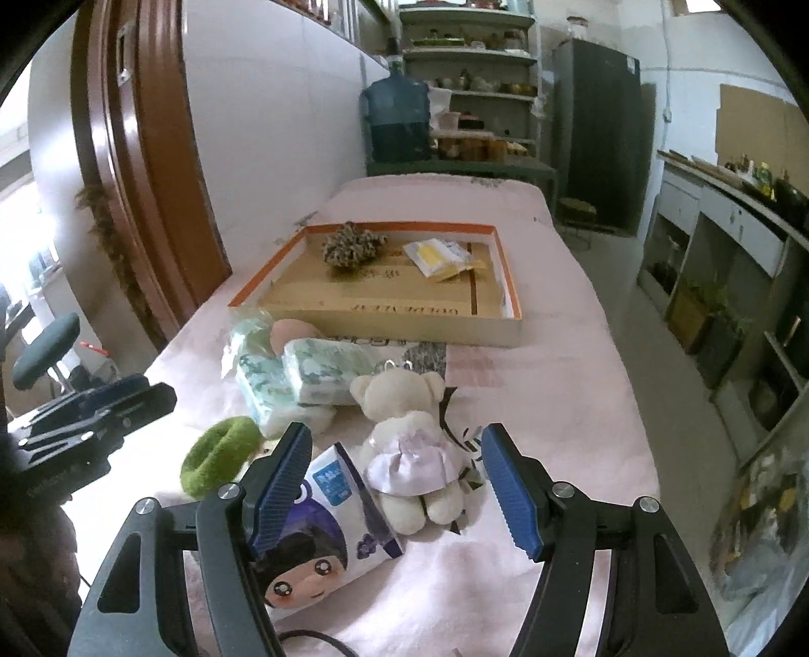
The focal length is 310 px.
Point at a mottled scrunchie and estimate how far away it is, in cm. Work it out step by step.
Position in the image: (350, 244)
Opposite edges: (326, 237), (375, 258)
Size in pixels = √((375 − 326)² + (258 − 237)²) = 53 px
Actual size ≈ 7.2 cm
Distance = focal length × actual size ÷ size in pixels = 310 × 7.2 ÷ 53 = 42.1 cm
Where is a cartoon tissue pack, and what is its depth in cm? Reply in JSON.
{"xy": [324, 526], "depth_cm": 13.2}
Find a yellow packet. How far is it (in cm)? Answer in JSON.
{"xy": [439, 256], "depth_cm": 36.4}
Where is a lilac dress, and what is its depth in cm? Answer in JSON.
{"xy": [410, 445], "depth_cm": 17.5}
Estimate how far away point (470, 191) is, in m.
0.657
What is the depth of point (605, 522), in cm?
6.1
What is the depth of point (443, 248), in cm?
38.2
